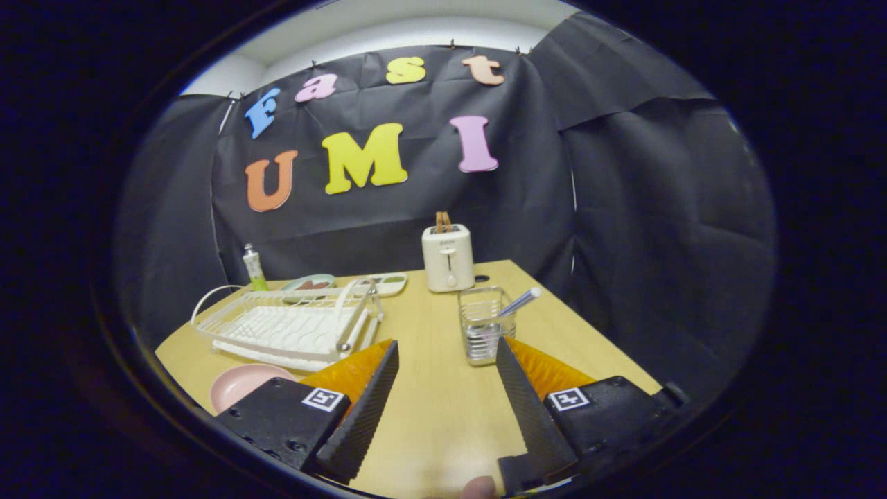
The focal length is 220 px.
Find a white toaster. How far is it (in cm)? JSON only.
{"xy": [448, 257], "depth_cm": 53.0}
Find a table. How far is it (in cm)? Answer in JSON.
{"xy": [443, 416], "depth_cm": 19.3}
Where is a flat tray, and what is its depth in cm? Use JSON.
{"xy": [388, 283], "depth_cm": 63.8}
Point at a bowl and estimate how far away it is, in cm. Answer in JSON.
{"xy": [310, 283], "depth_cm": 64.9}
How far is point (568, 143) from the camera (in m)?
0.769
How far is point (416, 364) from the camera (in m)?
0.300
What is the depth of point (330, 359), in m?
0.230
